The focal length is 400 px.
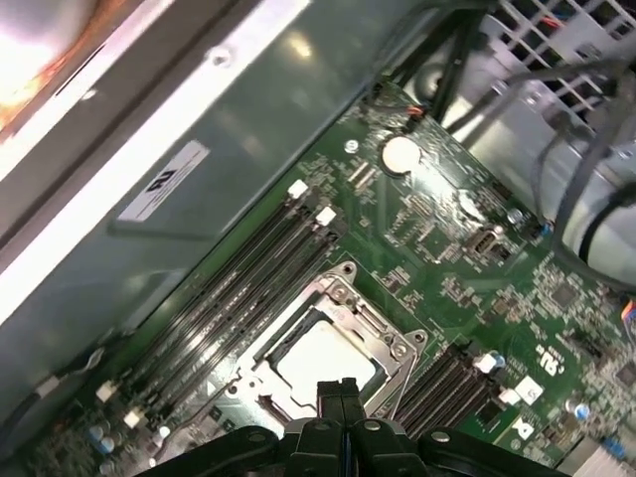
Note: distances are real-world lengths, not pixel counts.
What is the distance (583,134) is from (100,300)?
27.1 centimetres

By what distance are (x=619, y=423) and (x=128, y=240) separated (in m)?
0.272

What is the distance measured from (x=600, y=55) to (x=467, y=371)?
17.2 cm

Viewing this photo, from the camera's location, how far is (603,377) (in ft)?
0.729

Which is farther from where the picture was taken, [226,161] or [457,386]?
[457,386]

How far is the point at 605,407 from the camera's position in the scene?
22.2 centimetres

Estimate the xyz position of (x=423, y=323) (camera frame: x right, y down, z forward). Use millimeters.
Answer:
(61, 46, 222)

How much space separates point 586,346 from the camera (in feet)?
0.712

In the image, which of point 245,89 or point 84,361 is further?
point 84,361

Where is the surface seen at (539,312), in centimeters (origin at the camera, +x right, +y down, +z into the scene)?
(12.7, 4.0, 22.3)

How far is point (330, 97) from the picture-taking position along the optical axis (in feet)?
0.617

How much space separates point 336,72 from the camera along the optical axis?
0.539 ft

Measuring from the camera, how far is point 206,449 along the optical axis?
3.74 inches

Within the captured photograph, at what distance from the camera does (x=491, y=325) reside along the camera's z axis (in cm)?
22.2

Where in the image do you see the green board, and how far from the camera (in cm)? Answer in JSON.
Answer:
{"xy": [446, 248], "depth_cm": 22.3}

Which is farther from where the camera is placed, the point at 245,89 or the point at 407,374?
the point at 407,374

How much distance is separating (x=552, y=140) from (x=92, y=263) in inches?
9.92

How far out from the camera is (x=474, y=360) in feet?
0.693
